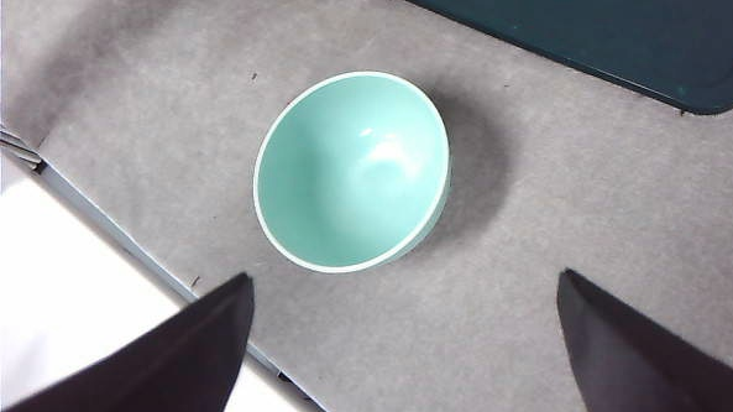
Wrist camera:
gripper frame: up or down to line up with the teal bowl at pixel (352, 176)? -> down
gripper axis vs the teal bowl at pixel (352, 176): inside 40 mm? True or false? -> False
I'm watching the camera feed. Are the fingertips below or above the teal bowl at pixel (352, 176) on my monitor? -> Below
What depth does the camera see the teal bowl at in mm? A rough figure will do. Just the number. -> 365
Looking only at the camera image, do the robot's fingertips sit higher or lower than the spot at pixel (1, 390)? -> Higher
